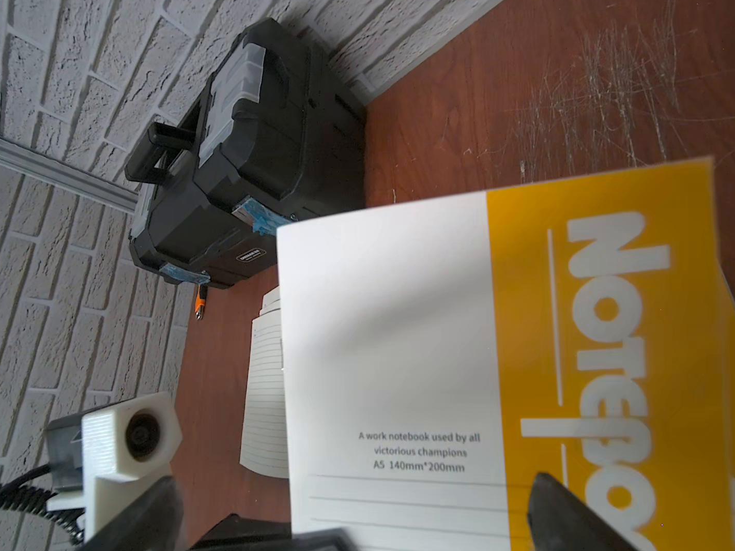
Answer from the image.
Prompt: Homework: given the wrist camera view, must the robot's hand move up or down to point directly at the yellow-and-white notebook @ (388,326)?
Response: up

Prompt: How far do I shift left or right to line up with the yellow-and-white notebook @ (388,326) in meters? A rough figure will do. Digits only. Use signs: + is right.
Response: 0.01

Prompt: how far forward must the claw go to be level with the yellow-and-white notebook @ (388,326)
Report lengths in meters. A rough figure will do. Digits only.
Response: 0.05

